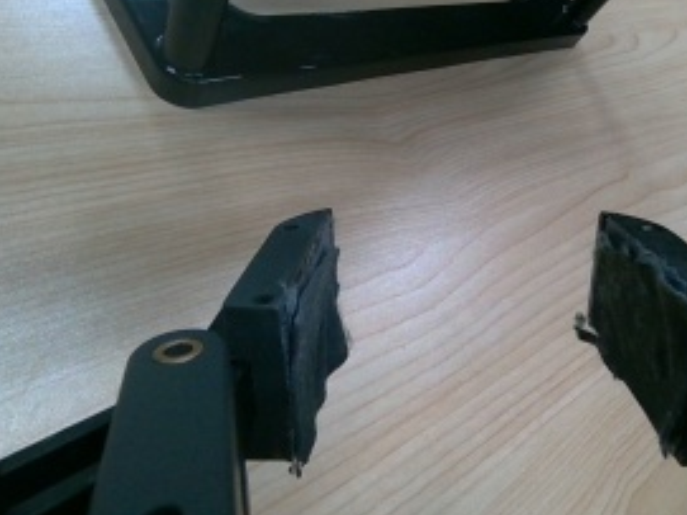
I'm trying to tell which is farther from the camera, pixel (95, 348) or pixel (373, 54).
It's pixel (373, 54).
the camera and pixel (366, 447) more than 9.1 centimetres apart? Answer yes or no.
Yes.
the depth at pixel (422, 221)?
21.9 centimetres from the camera.
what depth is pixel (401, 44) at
Looks like 24.9 centimetres.
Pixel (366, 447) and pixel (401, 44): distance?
Around 17.6 centimetres, point to point.
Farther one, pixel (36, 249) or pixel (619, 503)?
Pixel (619, 503) is further.
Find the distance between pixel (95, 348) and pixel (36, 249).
I get 3.3 centimetres.
